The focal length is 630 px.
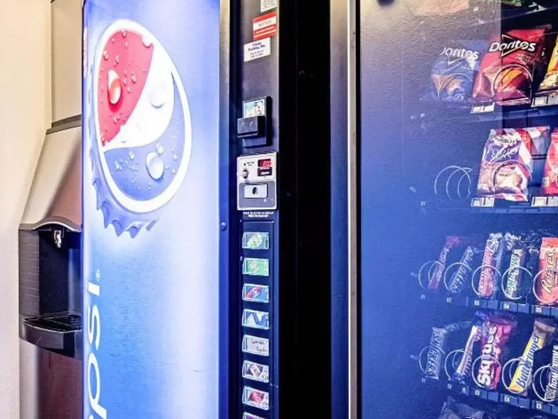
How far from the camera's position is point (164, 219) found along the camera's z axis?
1617 millimetres

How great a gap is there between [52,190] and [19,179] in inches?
12.2

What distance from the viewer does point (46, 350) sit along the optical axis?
2.79 m

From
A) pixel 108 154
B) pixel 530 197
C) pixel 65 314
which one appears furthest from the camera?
pixel 65 314

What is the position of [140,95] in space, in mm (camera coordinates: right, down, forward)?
(-343, -288, 1682)

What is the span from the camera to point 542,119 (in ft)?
3.62

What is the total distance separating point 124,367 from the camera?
5.63 feet

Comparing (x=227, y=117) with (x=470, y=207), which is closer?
(x=470, y=207)

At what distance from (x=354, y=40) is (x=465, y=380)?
0.71 m

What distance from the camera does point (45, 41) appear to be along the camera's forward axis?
3.05 meters

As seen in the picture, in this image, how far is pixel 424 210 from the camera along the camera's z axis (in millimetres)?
1220

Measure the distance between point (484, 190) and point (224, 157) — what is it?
0.63 meters

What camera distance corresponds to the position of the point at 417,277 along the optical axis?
1.22 meters

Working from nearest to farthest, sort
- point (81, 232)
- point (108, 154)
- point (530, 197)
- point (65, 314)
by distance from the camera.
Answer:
point (530, 197) → point (108, 154) → point (81, 232) → point (65, 314)

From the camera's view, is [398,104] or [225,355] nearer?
[398,104]

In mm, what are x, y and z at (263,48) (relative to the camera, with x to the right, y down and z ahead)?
(-26, -365, 1456)

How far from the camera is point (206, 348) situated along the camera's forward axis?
1.53 meters

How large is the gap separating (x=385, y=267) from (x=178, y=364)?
0.62m

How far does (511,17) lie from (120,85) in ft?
3.41

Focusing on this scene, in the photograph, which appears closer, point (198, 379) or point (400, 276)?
point (400, 276)

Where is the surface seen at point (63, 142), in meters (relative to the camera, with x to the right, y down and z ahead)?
(-0.89, -0.28, 2.81)

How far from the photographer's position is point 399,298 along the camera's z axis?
123cm

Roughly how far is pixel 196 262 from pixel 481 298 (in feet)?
2.31
